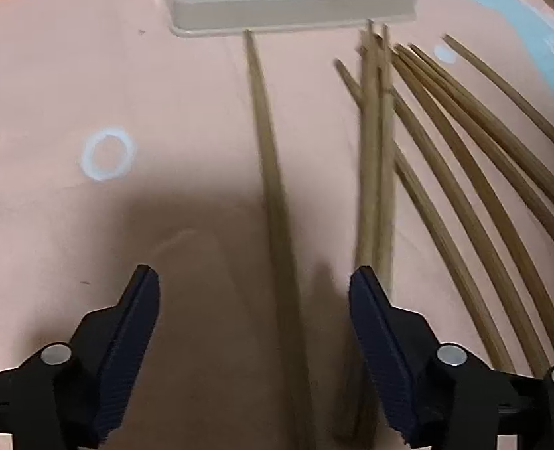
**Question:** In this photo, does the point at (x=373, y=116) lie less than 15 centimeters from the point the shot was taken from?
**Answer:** no

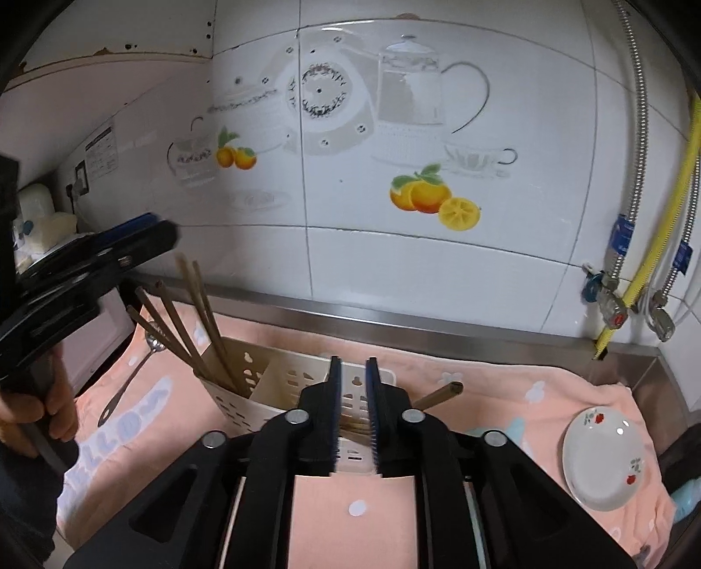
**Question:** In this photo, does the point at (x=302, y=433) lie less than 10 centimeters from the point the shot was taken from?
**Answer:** yes

